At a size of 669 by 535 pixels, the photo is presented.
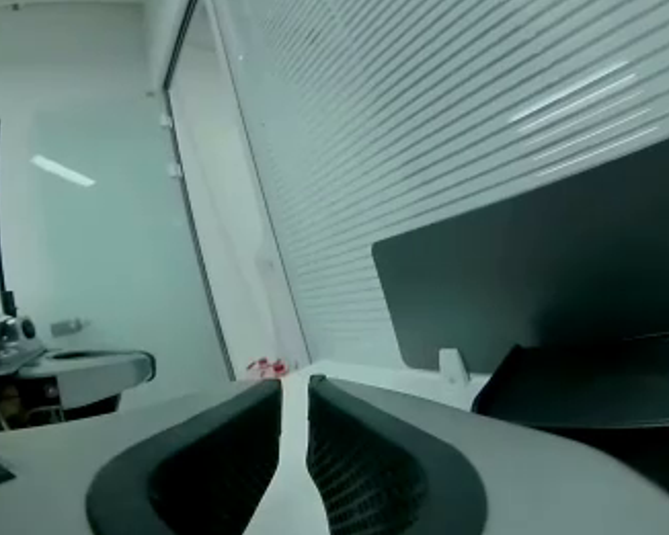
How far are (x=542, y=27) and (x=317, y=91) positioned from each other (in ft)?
1.48

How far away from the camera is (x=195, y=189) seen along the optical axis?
1.60m

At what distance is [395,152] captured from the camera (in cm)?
49.9

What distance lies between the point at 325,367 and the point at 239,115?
76.9cm

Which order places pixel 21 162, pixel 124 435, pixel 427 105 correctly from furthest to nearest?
pixel 21 162 → pixel 427 105 → pixel 124 435

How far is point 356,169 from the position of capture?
575mm

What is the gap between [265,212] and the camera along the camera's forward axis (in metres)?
0.86

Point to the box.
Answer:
(647, 408)

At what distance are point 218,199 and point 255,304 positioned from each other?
0.65 m

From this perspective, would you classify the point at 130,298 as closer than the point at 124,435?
No

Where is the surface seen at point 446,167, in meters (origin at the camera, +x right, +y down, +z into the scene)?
(0.170, -0.146, 0.440)

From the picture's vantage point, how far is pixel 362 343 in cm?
67.9

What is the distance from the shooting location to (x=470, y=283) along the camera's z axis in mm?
420

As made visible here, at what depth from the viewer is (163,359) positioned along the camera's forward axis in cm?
144.4

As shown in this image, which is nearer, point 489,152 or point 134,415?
point 134,415

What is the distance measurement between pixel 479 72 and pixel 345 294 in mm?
490

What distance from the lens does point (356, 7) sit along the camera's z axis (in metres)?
0.46

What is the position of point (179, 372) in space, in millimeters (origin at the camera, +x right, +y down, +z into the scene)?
(-787, 565, 1476)
